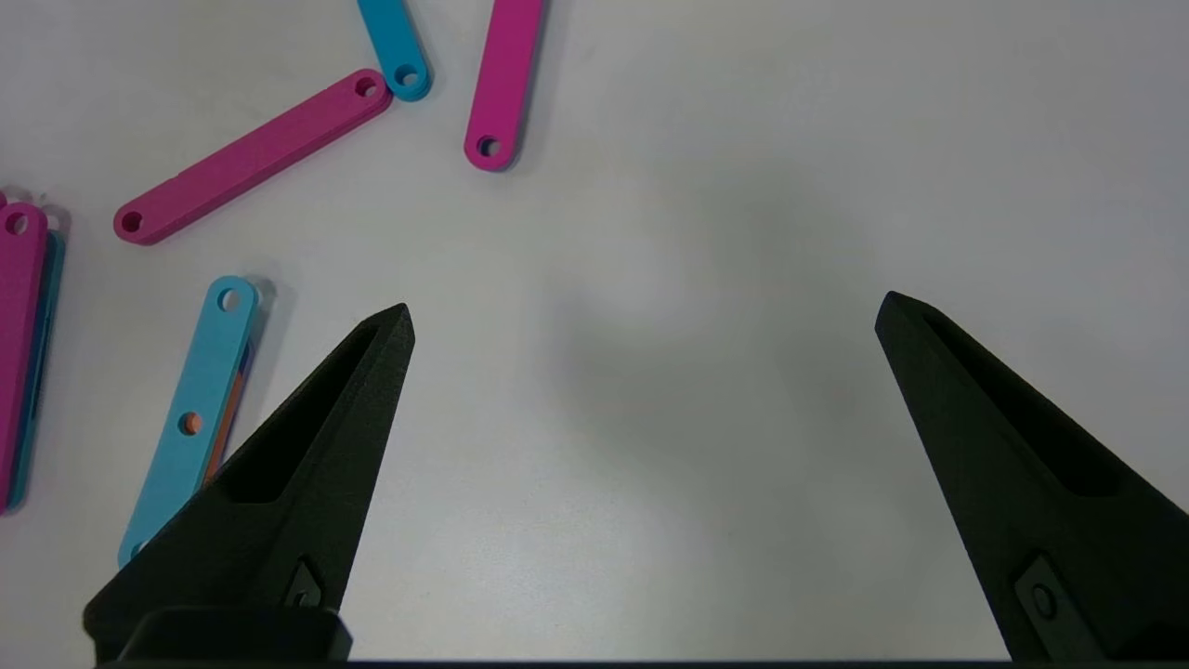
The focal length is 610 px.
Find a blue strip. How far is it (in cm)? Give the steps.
Position in the image: (225, 326)
Edges: (166, 417), (215, 434)
Size in pixels = √((215 - 166)² + (434 - 417)²) = 52 px
Physical size ≈ 2.1 cm
Distance from the camera = focal length · physical size / size in pixels = 610 · 2.1 / 52 = 24.6 cm
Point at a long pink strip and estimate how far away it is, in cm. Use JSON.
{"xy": [22, 240], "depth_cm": 24.5}
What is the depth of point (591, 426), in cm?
23.6
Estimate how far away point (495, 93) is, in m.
0.245
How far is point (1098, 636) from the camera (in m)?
0.067
